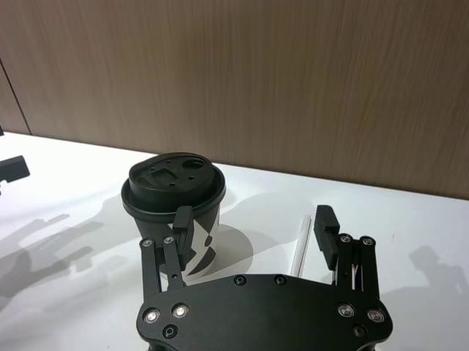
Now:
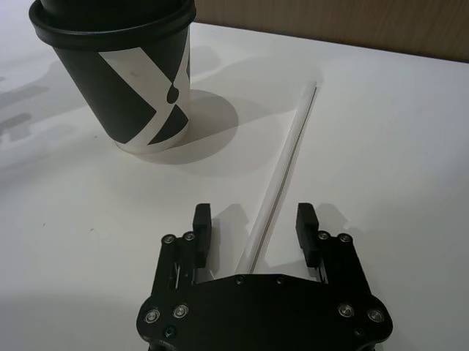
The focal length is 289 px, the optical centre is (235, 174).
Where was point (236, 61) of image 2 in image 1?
[247, 197]
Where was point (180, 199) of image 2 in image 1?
hidden
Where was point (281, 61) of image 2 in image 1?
[282, 196]
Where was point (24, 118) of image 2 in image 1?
[86, 250]
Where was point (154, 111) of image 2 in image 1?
[195, 253]
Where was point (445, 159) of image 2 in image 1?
[416, 280]
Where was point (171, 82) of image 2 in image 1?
[208, 233]
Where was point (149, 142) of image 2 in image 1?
[188, 274]
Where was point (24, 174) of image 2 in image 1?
[90, 301]
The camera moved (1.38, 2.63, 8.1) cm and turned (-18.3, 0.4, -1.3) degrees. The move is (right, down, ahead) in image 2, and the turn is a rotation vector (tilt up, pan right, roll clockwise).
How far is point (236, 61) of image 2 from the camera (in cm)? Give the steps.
Match in image 1: (247, 197)
Lens distortion: small
Without the rotation = (247, 197) rotated by (18.3, -0.4, 1.3) degrees = (246, 104)
Parallax in y = 104 - 61 = 43 px
Pixels from centre = 104 - 174 = -70 px
Depth = (focal length * move down - pixels from centre * move ahead) / parallax = (289 * 2.63 - (-70) * 8.1) / 43 = (760.07 - (-567)) / 43 = 1327.07 / 43 = 30.9 cm
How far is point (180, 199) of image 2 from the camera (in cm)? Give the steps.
Match in image 1: hidden, so can't triangulate
Depth ~ 19.0 cm
